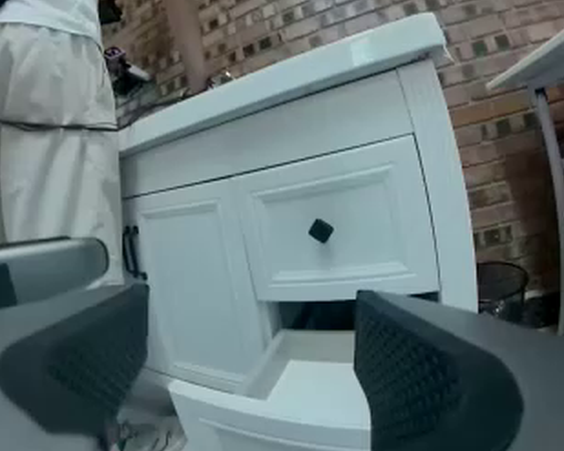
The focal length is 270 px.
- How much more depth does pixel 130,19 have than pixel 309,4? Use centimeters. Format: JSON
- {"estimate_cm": 27.6}
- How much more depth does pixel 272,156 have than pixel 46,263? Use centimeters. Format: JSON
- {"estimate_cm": 31.3}
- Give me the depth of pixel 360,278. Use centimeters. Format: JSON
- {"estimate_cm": 40.7}
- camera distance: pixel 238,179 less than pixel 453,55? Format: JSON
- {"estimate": true}
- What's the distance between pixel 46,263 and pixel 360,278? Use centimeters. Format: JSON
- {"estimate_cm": 37.9}
